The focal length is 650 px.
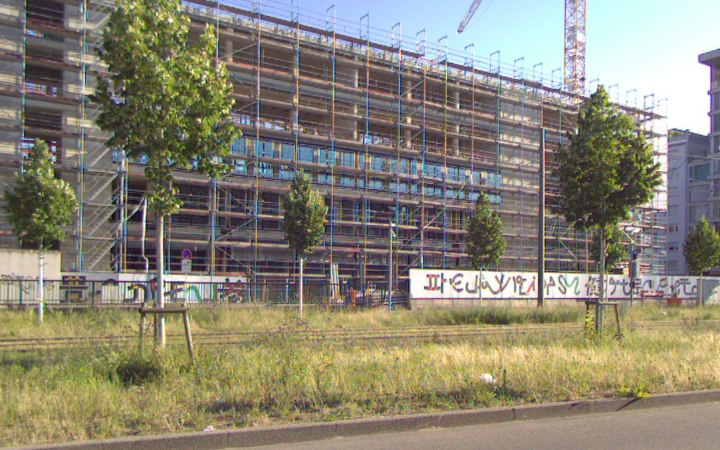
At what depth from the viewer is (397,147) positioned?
5458 centimetres

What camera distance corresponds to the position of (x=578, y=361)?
9.69 metres

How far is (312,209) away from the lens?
2741 centimetres

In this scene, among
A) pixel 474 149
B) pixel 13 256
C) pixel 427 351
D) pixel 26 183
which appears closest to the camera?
pixel 427 351

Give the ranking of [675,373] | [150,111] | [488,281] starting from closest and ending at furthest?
[675,373]
[150,111]
[488,281]

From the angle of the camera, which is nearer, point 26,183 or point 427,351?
point 427,351

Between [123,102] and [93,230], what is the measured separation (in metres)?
36.6

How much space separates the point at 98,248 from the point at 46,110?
33.8 ft

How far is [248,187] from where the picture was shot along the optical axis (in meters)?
47.6

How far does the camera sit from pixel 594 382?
322 inches

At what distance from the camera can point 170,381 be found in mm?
7623

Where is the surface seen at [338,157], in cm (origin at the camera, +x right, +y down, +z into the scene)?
(-174, -514, 5273)

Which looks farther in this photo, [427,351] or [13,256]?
[13,256]

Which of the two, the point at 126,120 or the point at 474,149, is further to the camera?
the point at 474,149

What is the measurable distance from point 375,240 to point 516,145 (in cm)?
1887

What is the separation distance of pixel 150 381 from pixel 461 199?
52962 millimetres

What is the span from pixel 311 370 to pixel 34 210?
1615cm

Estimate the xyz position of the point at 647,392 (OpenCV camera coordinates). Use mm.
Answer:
(3391, 1902, 7597)

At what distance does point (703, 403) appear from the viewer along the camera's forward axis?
24.6ft

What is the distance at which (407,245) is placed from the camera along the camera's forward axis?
2190 inches

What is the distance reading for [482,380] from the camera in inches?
299

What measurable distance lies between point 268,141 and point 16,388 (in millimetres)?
42996

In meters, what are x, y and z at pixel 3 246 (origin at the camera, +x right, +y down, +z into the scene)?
(-18.68, 1.13, 34.39)
